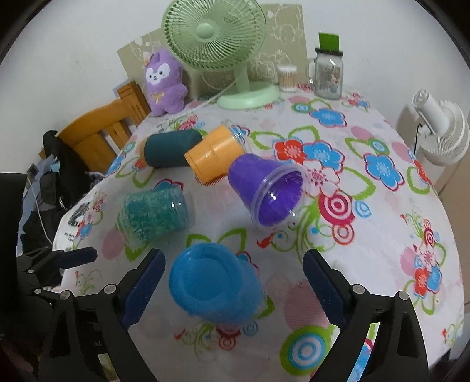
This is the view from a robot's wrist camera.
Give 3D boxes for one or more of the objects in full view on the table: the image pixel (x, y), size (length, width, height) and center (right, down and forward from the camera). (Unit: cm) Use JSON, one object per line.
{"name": "blue cup", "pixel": [208, 281], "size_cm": [6.0, 5.1, 8.2], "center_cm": [-0.8, 8.4, 13.4]}
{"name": "purple cup", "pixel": [279, 217], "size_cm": [7.5, 7.3, 7.4], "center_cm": [3.8, -1.0, 20.5]}

